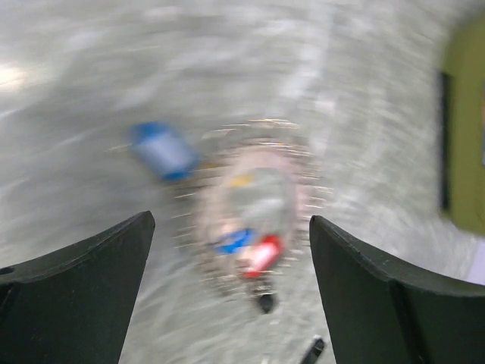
Were the photo printed and hung upside down on a wall, which of the red tag seen at (268, 249) or the blue-tagged key seen at (157, 144) would be seen nearer the ceiling?

The red tag

Suppose someone pokes the blue-tagged key seen at (157, 144) so it slides left in the picture; does it go toward the centre or away from the centre of the frame?

Away from the centre

To move the blue-tagged key seen at (157, 144) off the picture by the shortest route, should it be slid right or left?

Left

